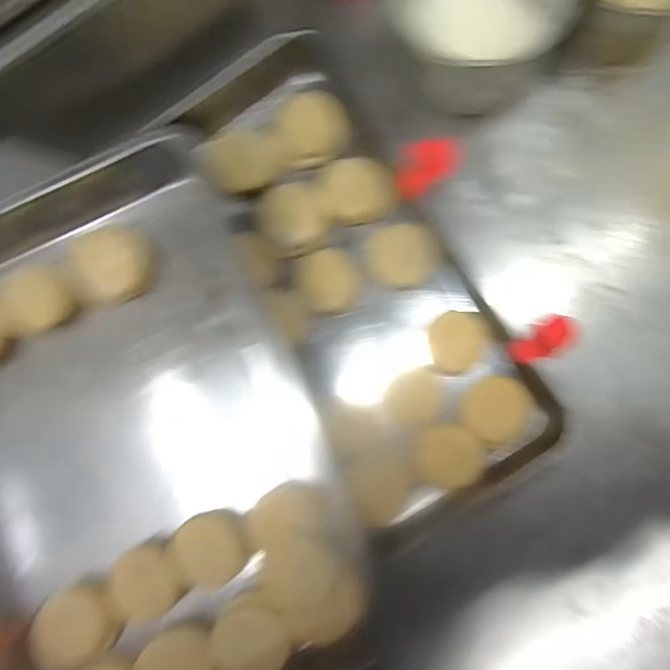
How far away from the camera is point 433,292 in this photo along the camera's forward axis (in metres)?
0.437

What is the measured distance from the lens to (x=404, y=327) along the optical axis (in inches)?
17.29

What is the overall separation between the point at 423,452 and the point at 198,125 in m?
0.387

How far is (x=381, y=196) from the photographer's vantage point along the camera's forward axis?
44.8 cm

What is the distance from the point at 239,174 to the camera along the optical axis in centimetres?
46.8

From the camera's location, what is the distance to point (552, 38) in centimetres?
37.3

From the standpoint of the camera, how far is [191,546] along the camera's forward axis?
0.390 m

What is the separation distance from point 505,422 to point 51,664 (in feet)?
1.508

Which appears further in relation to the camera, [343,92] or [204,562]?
[343,92]

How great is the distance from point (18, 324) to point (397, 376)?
365 millimetres

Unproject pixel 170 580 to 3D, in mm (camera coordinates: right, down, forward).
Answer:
(-138, 213, 389)

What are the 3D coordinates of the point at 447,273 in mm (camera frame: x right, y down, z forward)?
(116, -62, 433)

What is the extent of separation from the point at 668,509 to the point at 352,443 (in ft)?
1.050

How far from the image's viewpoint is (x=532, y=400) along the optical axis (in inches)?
15.06

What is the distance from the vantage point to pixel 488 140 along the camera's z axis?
1.489ft

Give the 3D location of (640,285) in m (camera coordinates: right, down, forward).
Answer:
(0.304, -0.050, 0.401)

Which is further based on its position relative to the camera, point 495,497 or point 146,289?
point 146,289

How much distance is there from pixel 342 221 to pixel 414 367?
0.165 m

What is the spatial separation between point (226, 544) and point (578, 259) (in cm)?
42.9

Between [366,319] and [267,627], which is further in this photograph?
[366,319]

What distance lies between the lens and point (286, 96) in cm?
47.4
